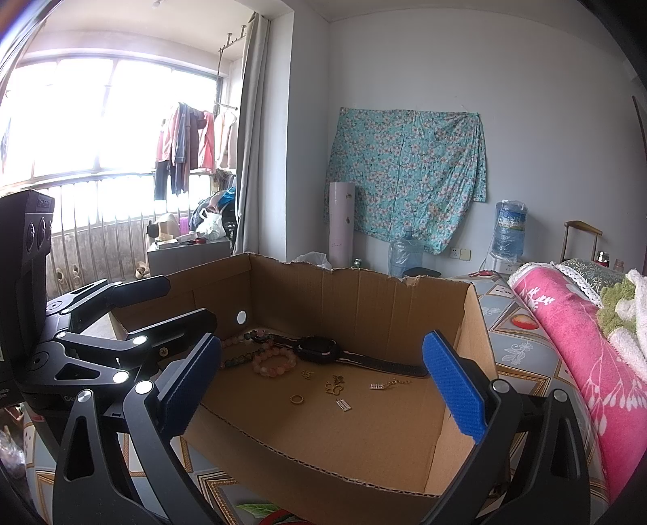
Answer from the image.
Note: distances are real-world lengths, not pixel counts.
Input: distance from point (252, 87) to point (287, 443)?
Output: ~8.8 ft
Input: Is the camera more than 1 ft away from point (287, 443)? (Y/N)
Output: N
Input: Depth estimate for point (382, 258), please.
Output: ~7.6 ft
